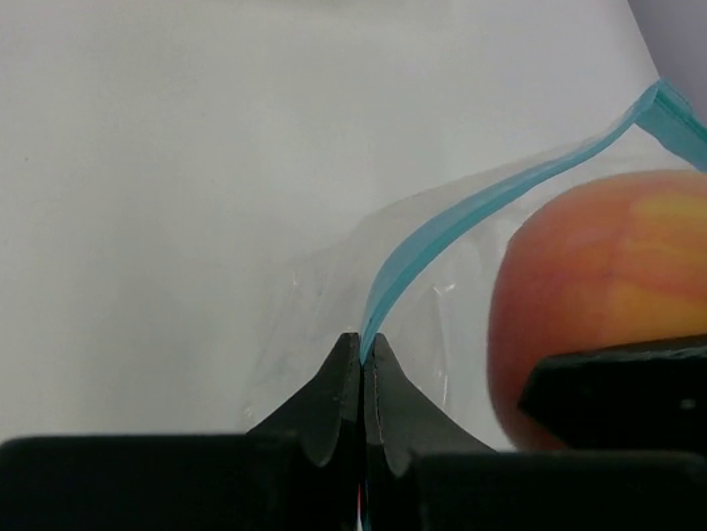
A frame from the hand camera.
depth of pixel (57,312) 24.9 centimeters
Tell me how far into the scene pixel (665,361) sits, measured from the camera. 7.6 centimeters
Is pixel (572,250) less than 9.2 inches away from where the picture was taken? yes
